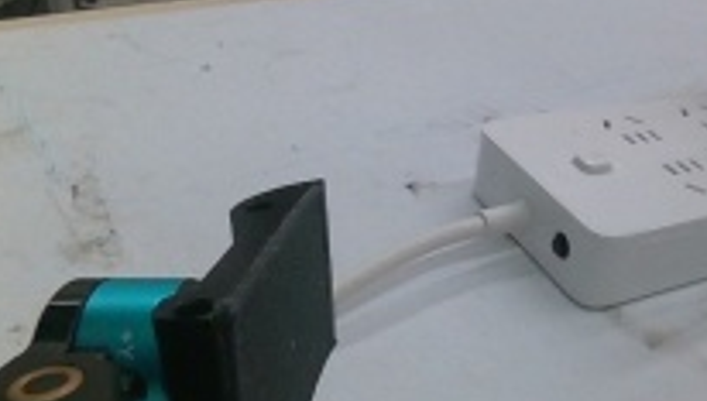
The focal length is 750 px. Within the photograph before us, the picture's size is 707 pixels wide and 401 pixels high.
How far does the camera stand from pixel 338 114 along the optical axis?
0.36 metres

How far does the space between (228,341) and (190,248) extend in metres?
0.20

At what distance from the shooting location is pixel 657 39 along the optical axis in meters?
0.47

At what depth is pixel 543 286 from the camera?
9.90 inches

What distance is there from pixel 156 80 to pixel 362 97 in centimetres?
10.3

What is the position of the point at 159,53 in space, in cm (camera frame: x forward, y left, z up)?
(42.5, 10.1, 7.9)

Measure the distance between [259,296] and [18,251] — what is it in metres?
0.21

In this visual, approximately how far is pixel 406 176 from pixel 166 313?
24.2 centimetres

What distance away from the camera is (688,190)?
9.76 inches

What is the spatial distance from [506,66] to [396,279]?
0.688 ft

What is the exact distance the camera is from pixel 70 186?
12.12 inches

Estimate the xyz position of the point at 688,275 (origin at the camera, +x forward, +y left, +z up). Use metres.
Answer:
(0.245, -0.117, -0.026)

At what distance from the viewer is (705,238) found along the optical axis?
239mm

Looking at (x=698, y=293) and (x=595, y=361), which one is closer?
(x=595, y=361)

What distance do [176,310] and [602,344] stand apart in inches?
7.04

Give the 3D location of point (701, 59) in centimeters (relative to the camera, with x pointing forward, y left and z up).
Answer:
(43.9, -21.7, 8.9)

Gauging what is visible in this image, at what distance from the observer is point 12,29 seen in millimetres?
453

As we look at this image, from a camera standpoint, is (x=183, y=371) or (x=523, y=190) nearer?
(x=183, y=371)

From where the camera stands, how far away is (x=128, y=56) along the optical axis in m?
0.42

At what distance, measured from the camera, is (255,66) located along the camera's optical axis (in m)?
0.41

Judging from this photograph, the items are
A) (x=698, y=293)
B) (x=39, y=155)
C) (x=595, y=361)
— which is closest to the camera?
(x=595, y=361)

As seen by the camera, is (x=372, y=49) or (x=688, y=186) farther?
(x=372, y=49)

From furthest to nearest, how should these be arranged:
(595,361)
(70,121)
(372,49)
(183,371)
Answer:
(372,49)
(70,121)
(595,361)
(183,371)
